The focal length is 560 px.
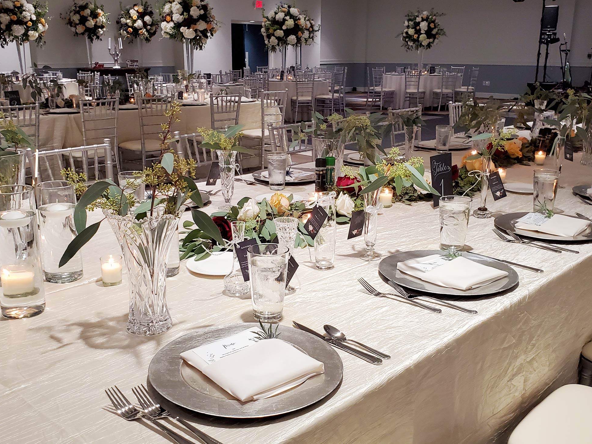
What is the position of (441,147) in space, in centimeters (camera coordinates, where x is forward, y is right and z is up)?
(322, 83, 42)

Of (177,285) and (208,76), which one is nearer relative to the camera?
(177,285)

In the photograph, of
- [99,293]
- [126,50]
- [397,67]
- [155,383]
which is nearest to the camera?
[155,383]

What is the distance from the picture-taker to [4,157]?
1415 mm

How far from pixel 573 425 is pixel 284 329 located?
2.50 ft

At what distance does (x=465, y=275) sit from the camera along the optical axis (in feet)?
4.38

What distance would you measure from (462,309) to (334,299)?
0.91 ft

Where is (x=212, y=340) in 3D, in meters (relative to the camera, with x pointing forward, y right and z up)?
(1.02, -0.15, -0.22)

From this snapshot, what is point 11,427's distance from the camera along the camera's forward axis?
2.62 feet

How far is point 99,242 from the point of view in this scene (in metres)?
1.64

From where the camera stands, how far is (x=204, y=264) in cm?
144

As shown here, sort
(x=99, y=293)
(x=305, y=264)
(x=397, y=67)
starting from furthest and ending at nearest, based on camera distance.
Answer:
(x=397, y=67) → (x=305, y=264) → (x=99, y=293)

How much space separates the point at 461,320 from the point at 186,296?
60 centimetres

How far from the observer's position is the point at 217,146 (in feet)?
6.34

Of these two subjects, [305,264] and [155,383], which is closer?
[155,383]

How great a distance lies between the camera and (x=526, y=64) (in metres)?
13.1

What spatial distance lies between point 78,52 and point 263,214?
10.8m

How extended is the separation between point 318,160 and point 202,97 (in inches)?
174

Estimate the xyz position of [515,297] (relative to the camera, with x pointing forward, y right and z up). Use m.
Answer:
(1.27, 0.49, -0.17)

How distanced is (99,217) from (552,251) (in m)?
1.41

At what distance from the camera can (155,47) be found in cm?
1203

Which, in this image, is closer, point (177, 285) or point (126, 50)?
point (177, 285)

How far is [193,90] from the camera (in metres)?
6.50
